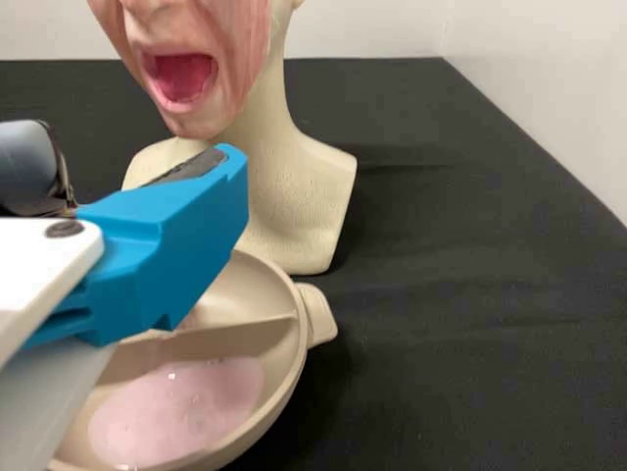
- Need depth of the surface at column 287, row 388 from the camera. [inches]
- 8.6 in
- Estimate the real-world distance between the surface at column 153, row 418 and the surface at column 36, row 72. [inches]
- 34.9 in
- Depth-wise, the surface at column 117, row 156 or the surface at column 166, row 64: which comes first?
- The surface at column 166, row 64
- what is distance between the surface at column 166, row 64 and the surface at column 548, row 199
[inches]
- 15.4 in
- From the camera's viewpoint, is the surface at column 373, row 55 closer in than the surface at column 548, row 199? Write 1 for yes and 0 for no.
- 0
